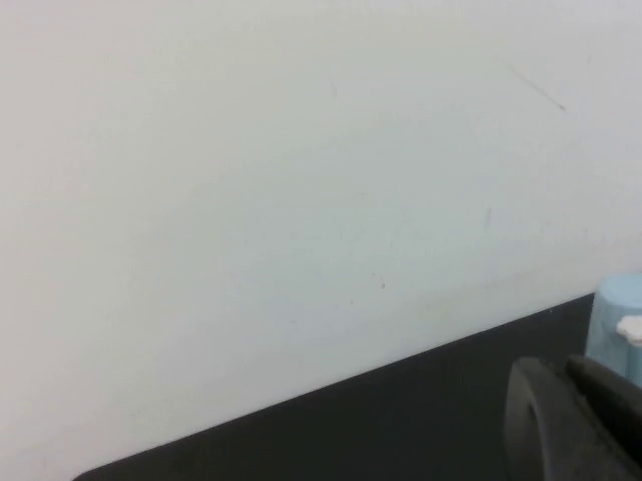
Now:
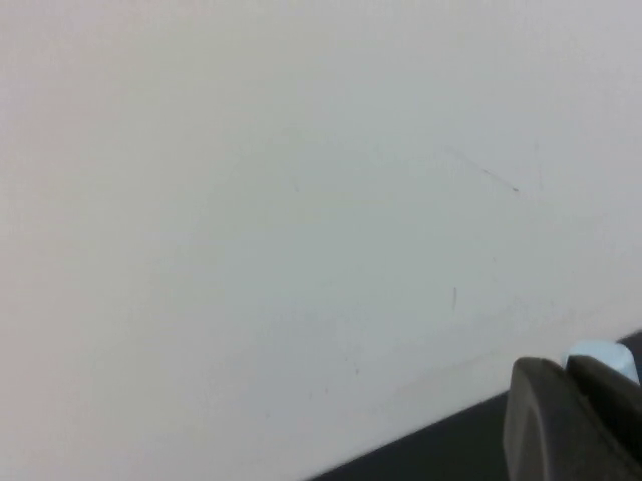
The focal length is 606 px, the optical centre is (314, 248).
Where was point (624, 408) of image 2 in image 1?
on the gripper
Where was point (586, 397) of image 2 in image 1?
on the gripper
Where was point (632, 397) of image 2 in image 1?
on the gripper
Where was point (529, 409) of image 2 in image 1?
on the gripper
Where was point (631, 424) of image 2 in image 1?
on the gripper
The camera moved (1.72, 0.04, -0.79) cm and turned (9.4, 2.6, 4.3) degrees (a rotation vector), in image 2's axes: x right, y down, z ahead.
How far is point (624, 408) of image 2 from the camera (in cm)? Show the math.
Same point in image 1: it moves with the camera, so can't triangulate
Estimated depth ≈ 9.2 cm
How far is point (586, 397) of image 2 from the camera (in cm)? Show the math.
Same point in image 1: it moves with the camera, so can't triangulate
Estimated depth ≈ 9.8 cm
